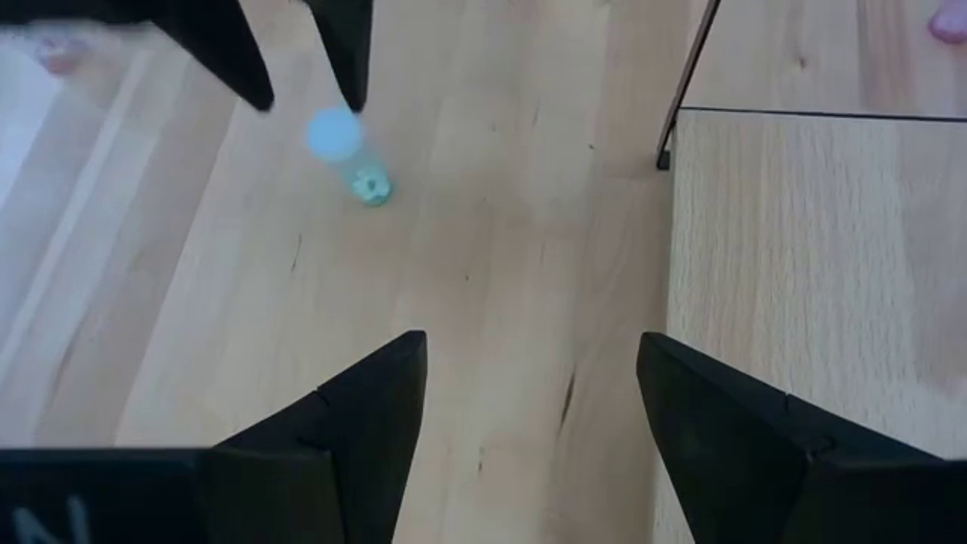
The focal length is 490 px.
Seen from the gripper's frame, the fingertips reach the white cap seen at (334, 135) by moving 8.4 centimeters to the left, 3.9 centimeters up and 14.7 centimeters forward.
